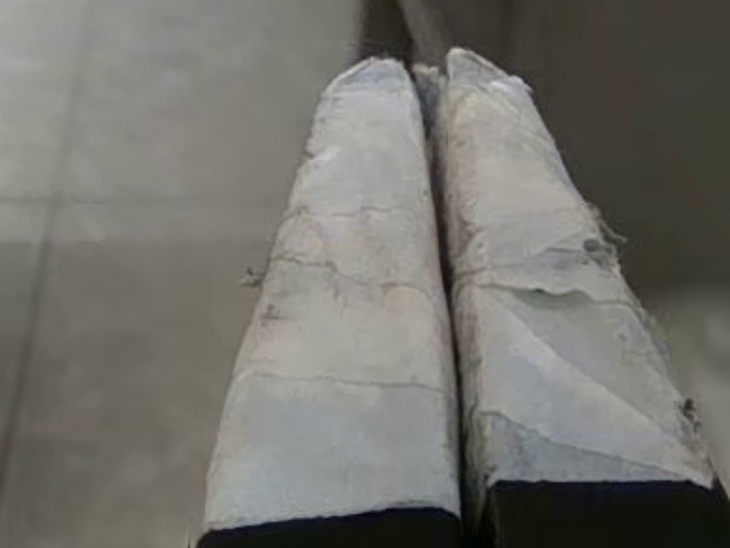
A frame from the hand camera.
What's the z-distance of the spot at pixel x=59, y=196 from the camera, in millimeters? 1388 millimeters
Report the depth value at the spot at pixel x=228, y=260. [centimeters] 132.1 centimeters
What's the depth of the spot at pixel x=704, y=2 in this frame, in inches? 16.2 inches
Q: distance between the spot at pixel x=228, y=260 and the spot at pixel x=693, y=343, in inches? 19.2 inches
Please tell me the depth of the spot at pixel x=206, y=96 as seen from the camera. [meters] 1.549 meters
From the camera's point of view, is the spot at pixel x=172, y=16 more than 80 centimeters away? Yep
